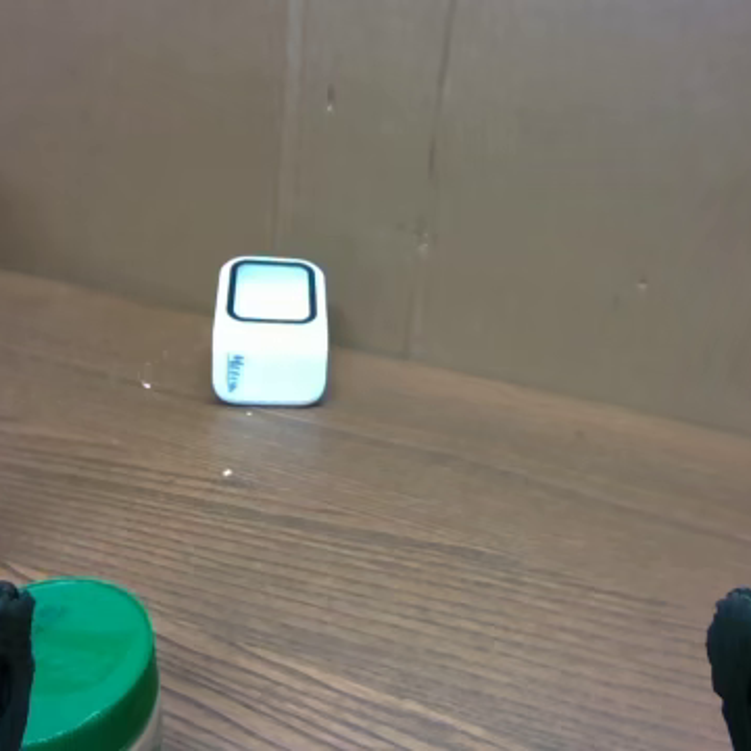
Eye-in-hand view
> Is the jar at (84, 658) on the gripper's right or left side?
left
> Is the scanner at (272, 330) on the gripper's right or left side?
left
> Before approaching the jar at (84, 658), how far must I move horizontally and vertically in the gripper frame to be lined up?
Shift 3.6 in left and 3.6 in down.
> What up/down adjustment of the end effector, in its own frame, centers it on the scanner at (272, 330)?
It's 4.7 in down.
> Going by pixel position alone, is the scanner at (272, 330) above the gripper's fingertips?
Yes.
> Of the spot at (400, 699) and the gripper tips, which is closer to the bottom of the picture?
The spot at (400, 699) is nearer the bottom of the picture than the gripper tips.
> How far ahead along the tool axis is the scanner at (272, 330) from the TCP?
16.6 in in the pointing direction.
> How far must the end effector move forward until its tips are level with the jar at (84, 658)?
That'd be 3.0 in.
